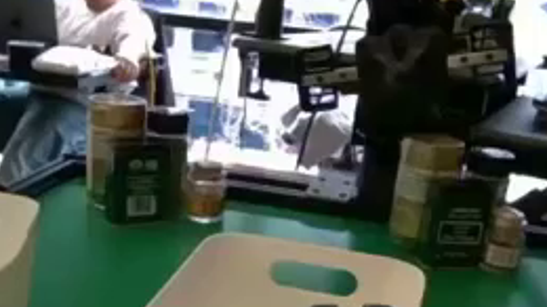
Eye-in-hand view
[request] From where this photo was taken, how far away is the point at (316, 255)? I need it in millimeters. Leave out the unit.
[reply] 441
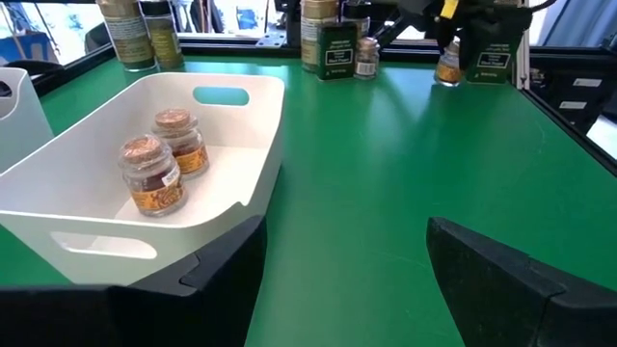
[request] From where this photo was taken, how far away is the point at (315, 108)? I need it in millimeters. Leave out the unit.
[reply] 427
